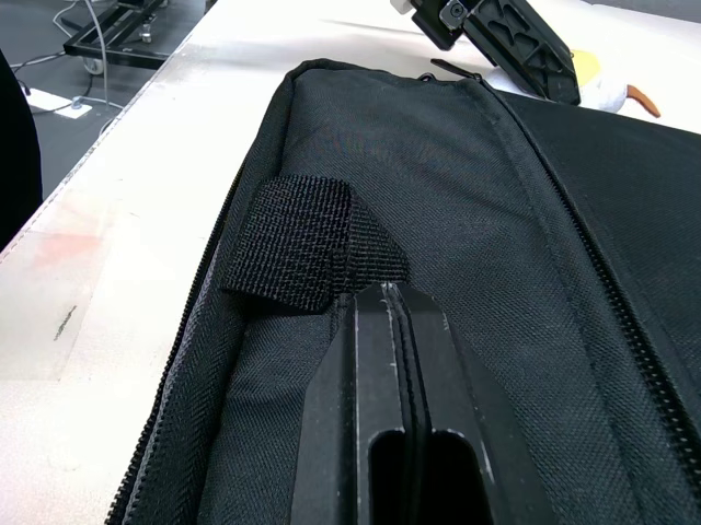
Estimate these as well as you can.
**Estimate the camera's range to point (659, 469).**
~7.6 cm

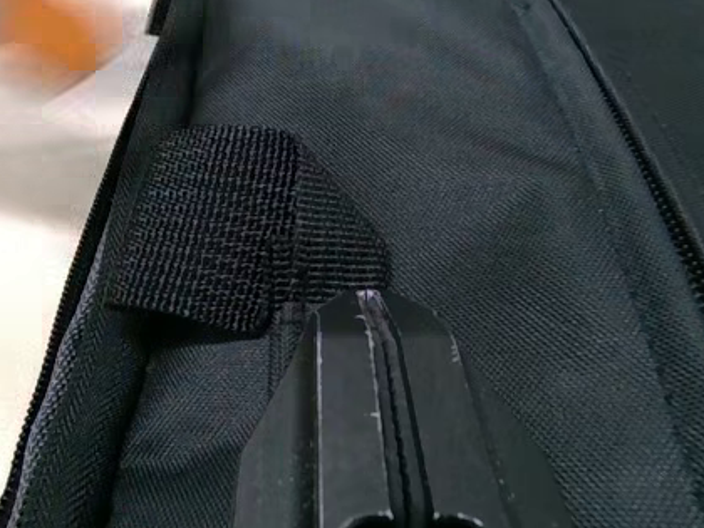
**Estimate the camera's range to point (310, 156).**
~12.2 cm

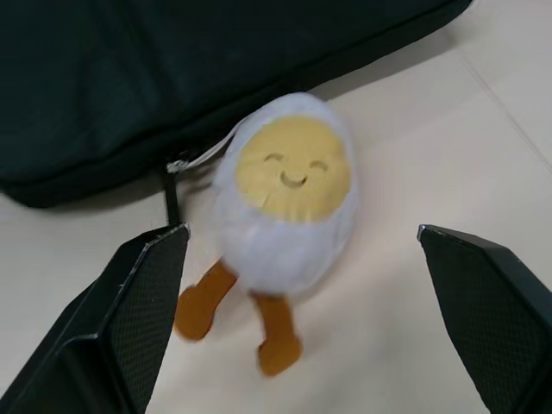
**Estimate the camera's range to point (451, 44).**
~21.9 cm

